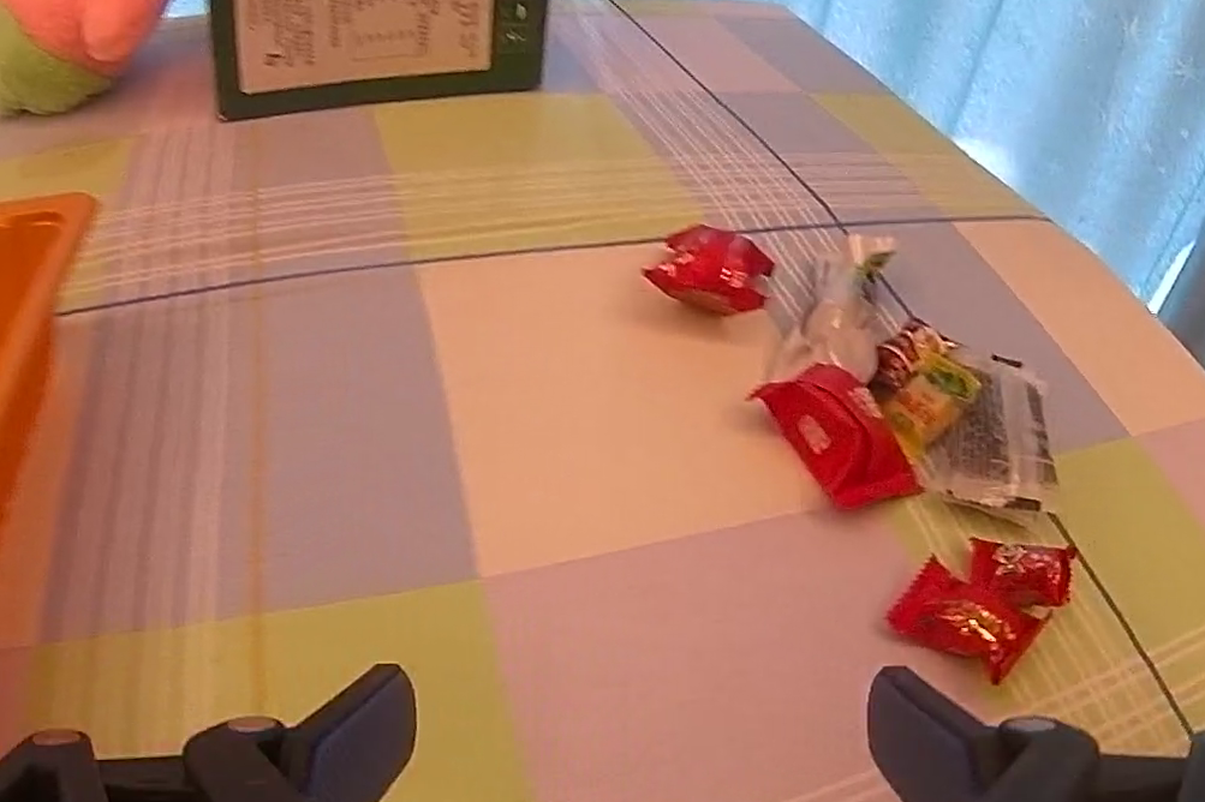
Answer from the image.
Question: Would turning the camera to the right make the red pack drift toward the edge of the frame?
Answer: no

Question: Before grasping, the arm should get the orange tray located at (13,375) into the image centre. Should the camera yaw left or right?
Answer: left

